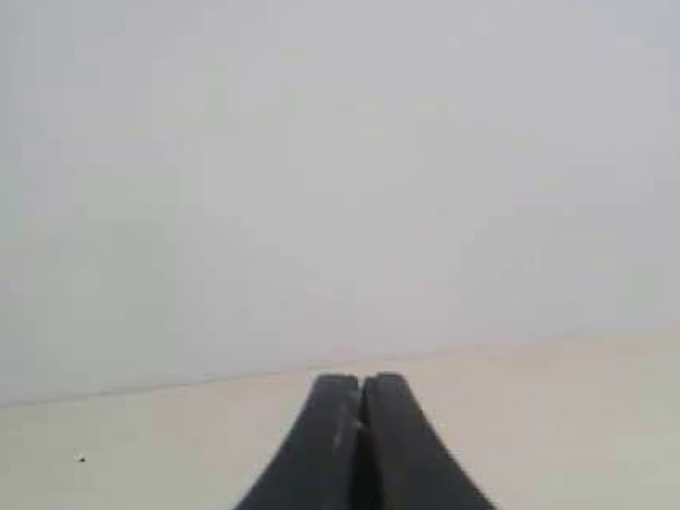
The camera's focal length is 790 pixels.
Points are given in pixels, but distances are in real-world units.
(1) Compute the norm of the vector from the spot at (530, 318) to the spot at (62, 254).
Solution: It's about 40.3 centimetres.
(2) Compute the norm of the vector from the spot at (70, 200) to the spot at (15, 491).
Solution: It's about 22.7 centimetres.
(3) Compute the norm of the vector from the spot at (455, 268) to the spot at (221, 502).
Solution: It's about 26.2 centimetres.
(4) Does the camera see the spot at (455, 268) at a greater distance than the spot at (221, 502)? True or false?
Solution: true
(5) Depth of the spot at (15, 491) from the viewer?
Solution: The depth is 60.3 centimetres.
